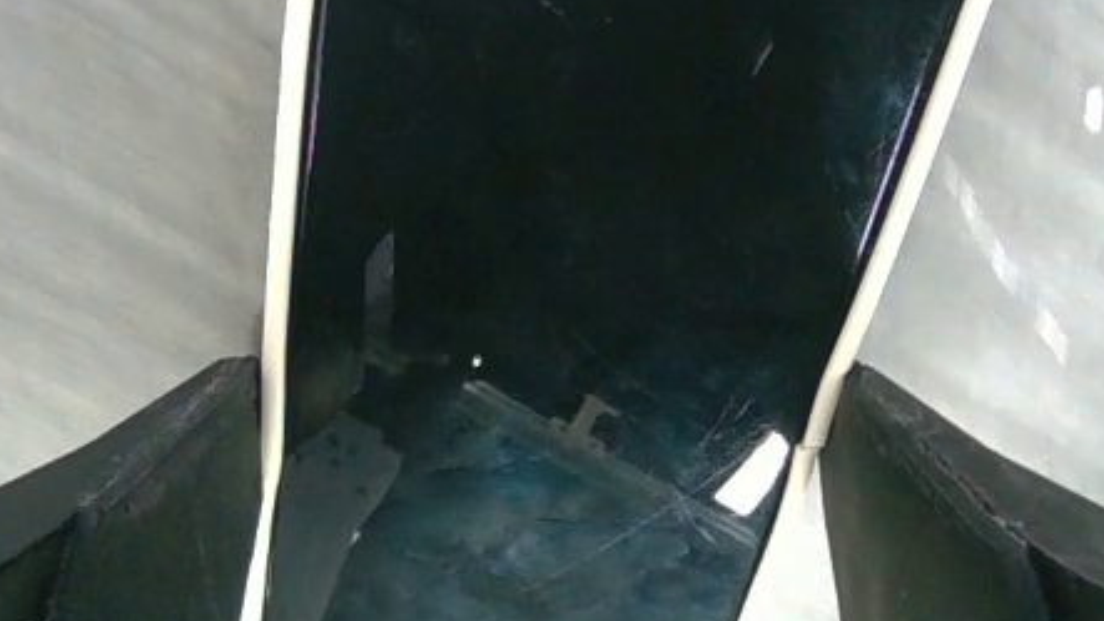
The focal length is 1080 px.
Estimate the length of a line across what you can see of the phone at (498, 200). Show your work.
Physical size ~ 7.7 cm
Opposite edges: (275, 176), (896, 245)
Apparent size = sqrt((896 - 275)**2 + (245 - 176)**2) = 625 px
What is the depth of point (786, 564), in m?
0.17
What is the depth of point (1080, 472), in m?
0.17
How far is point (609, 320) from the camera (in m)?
0.14
